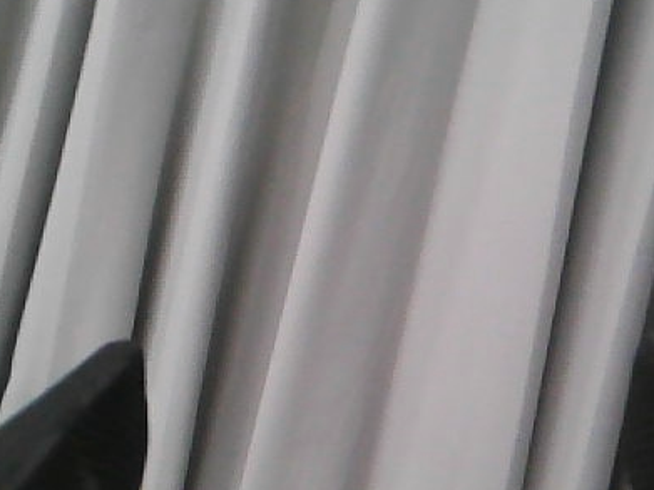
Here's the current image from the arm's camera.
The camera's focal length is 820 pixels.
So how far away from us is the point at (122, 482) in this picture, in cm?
I'd say 10.6 cm.
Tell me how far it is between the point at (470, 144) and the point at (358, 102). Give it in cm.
Just about 10.8 cm.
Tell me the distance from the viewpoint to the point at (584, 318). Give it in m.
0.702 m, roughly.
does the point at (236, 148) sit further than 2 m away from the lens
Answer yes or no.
No
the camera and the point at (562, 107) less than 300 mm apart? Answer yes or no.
No
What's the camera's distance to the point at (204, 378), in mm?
Approximately 781 mm.
